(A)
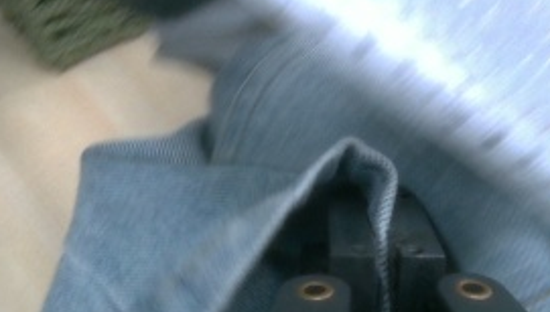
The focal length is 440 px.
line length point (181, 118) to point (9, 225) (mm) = 81
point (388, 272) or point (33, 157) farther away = point (33, 157)
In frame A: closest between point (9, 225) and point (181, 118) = point (9, 225)
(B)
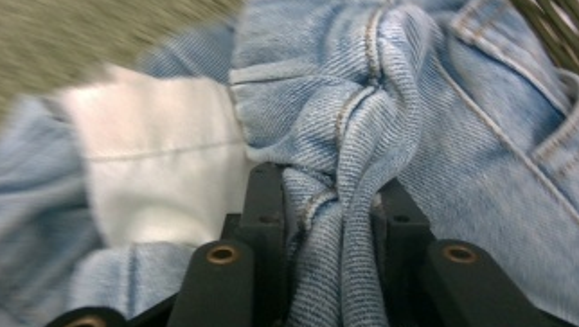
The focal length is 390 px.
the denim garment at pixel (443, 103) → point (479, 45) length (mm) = 27
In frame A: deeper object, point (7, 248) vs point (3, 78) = point (3, 78)
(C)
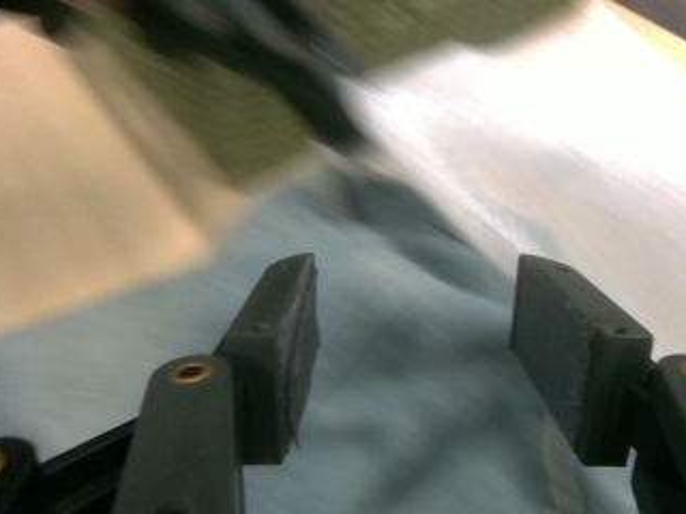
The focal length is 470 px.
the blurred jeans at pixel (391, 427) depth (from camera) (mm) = 224
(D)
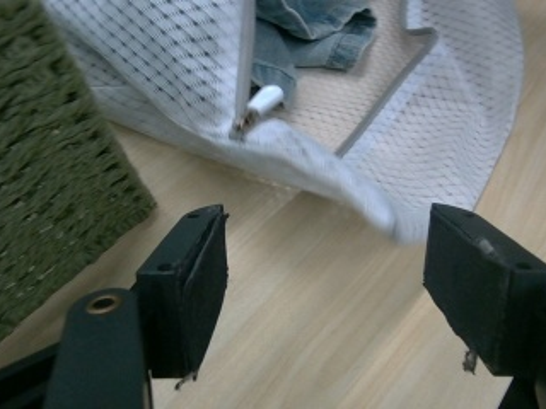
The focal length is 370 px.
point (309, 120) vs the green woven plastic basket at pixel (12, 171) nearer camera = green woven plastic basket at pixel (12, 171)
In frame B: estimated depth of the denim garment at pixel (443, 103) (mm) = 124
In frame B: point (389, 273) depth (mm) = 77
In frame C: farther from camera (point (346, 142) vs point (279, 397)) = point (346, 142)
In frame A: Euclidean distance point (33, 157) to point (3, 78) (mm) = 47
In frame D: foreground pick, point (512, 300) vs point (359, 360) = point (512, 300)
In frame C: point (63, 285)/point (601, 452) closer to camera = point (601, 452)
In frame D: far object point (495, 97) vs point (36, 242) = point (495, 97)
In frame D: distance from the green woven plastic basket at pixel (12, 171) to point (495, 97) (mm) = 262
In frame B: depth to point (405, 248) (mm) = 76
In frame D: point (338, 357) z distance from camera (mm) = 161
